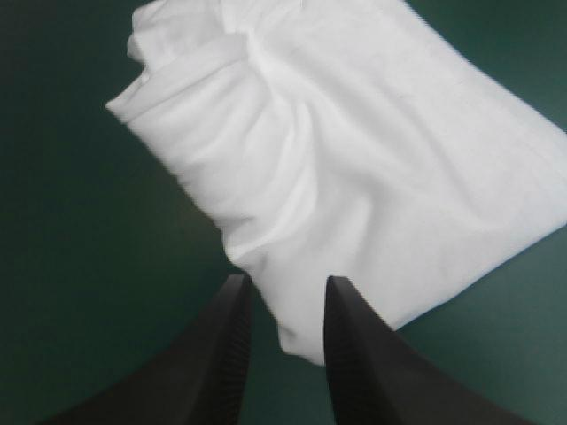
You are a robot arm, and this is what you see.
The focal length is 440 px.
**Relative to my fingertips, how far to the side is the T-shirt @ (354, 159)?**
1.6 in right

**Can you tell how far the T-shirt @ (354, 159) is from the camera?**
10.1 in

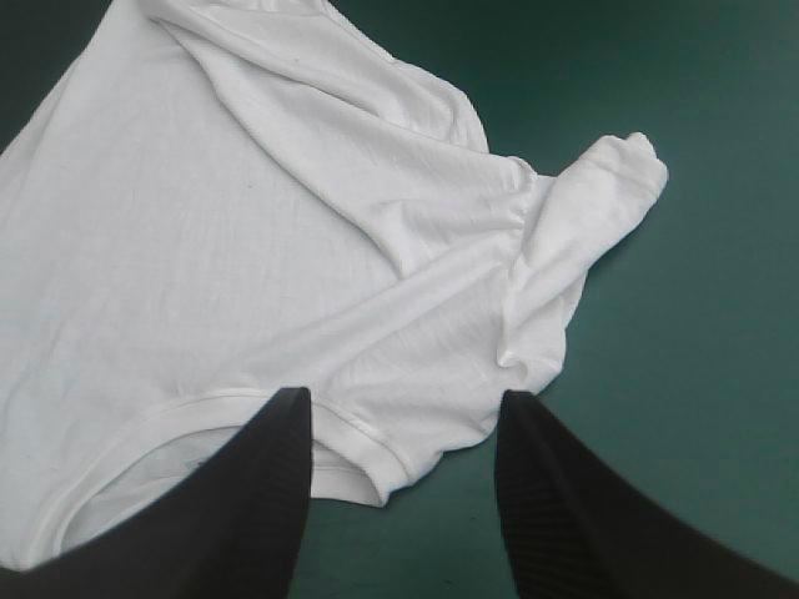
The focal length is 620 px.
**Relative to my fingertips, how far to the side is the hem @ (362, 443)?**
0.9 in left

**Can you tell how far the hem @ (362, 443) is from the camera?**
13.8 in

